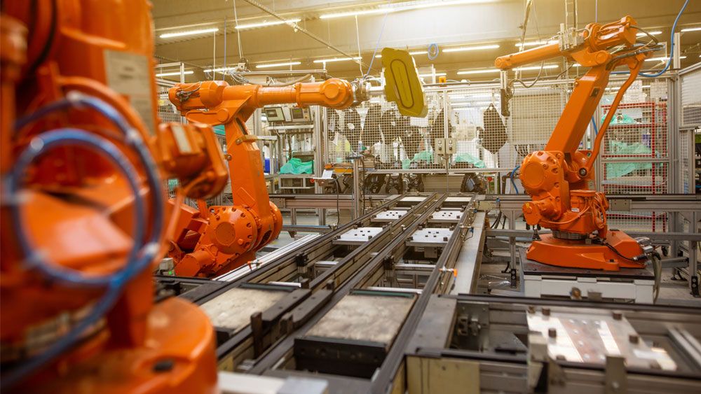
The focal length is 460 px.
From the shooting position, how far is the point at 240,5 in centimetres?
1126

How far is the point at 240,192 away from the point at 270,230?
49 centimetres

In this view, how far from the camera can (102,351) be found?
901mm

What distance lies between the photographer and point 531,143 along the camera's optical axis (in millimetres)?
7281

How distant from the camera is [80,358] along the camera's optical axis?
34.2 inches

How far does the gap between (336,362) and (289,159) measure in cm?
862

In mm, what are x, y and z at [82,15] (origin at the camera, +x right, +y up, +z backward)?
(-571, 387, -970)

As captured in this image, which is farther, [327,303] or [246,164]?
[246,164]

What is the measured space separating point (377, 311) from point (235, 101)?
2.84 m

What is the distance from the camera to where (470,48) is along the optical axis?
1348 centimetres

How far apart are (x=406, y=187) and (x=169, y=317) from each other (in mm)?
9505

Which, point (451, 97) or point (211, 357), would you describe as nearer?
point (211, 357)

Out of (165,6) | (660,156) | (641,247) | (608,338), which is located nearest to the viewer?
(608,338)

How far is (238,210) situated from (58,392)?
11.1ft

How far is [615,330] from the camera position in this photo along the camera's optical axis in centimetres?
168

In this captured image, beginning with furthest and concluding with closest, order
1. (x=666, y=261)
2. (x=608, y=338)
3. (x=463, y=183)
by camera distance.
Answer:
(x=463, y=183), (x=666, y=261), (x=608, y=338)

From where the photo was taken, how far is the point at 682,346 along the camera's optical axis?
5.13 feet

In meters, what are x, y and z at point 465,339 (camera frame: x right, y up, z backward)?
(0.48, -0.60, -1.92)

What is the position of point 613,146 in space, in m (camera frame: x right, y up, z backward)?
(3.98, 0.76, -6.89)

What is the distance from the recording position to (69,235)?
68cm

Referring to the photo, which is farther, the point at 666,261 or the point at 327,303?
the point at 666,261

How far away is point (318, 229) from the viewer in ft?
21.7

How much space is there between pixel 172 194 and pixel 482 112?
4945 mm
